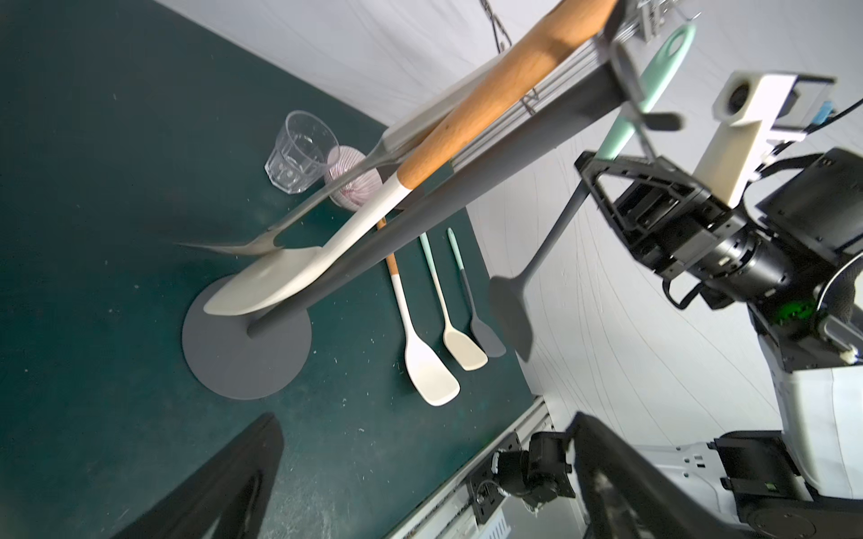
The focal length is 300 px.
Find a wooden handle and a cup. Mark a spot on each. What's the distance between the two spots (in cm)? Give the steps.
Wooden handle: at (573, 21), depth ≈ 11.4 cm
Cup: at (304, 156), depth ≈ 41.2 cm
Difference across the image ≈ 22.8 cm
Depth difference = 41.2 − 11.4 = 29.8 cm
Total distance = √(difference across the image² + depth difference²) = √(22.8² + 29.8²) = 37.5 cm
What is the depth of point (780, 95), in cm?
20.4
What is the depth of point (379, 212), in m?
0.20
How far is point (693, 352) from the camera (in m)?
0.64
